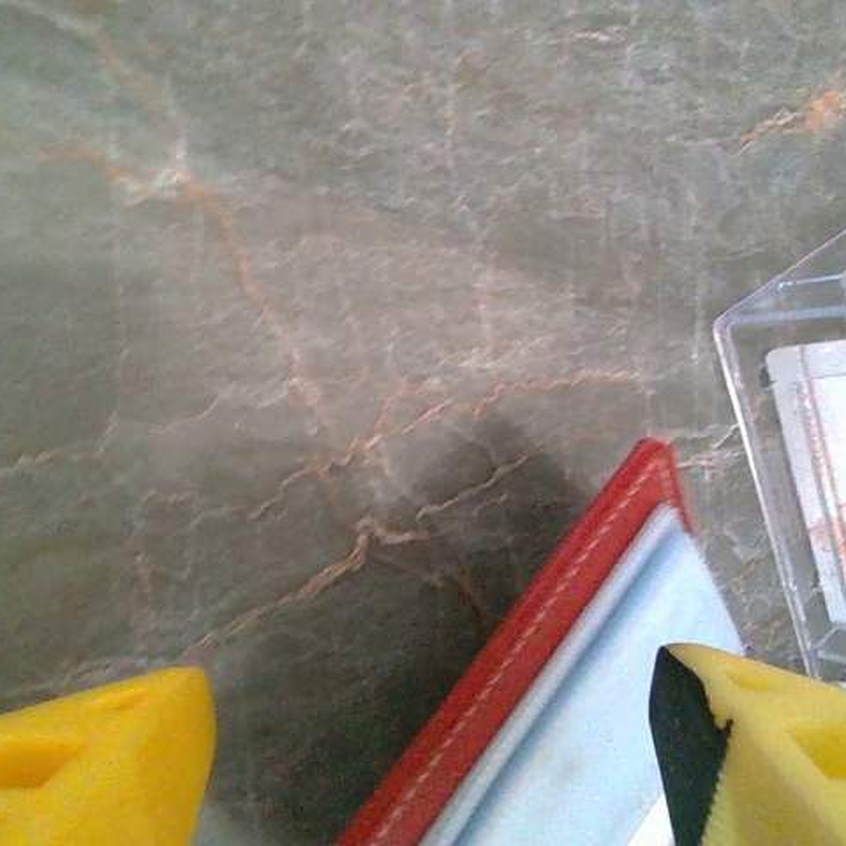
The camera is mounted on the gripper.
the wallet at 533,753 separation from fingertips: 0.03m
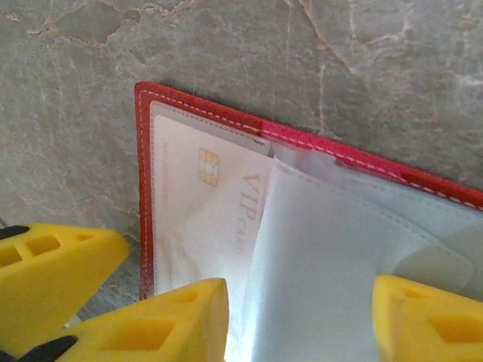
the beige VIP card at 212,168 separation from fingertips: 0.05m
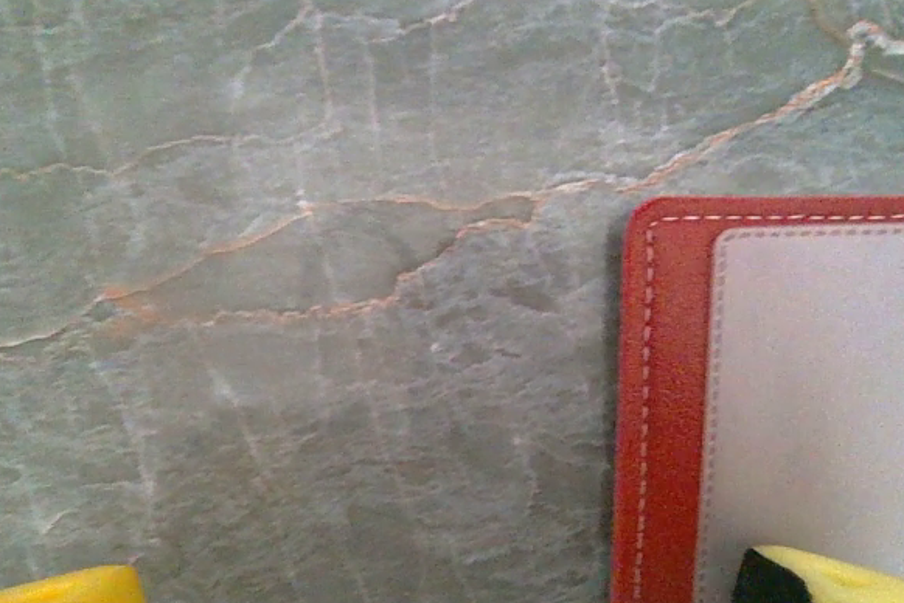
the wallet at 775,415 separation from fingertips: 0.06m
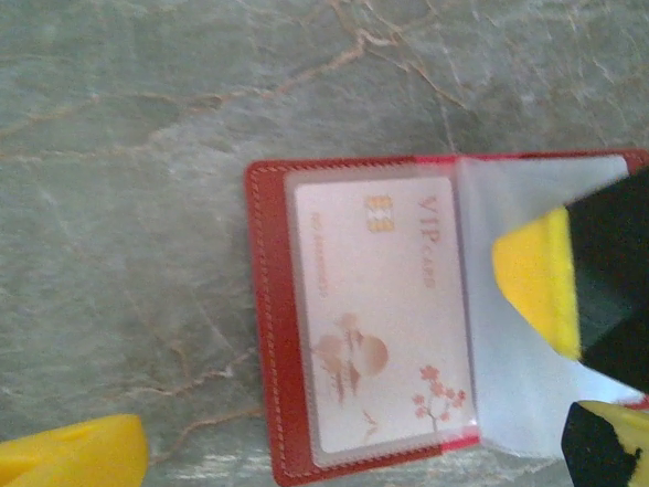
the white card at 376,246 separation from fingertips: 0.07m
